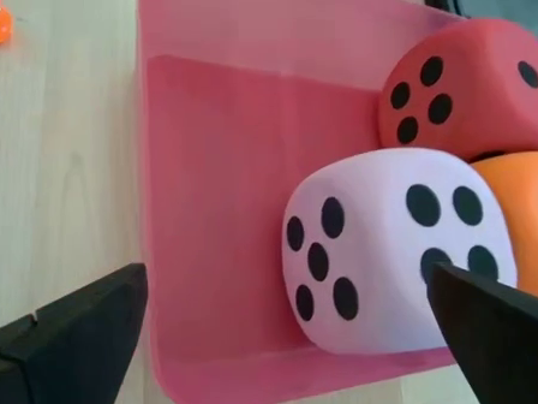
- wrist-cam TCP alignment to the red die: 107 mm to the right, then 40 mm up
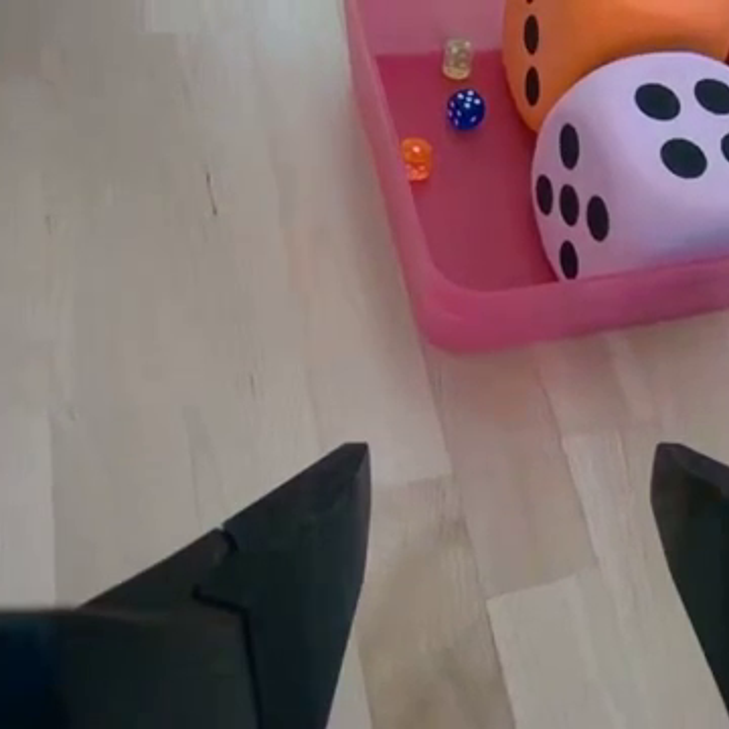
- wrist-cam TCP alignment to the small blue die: 8 mm to the left, then 62 mm up
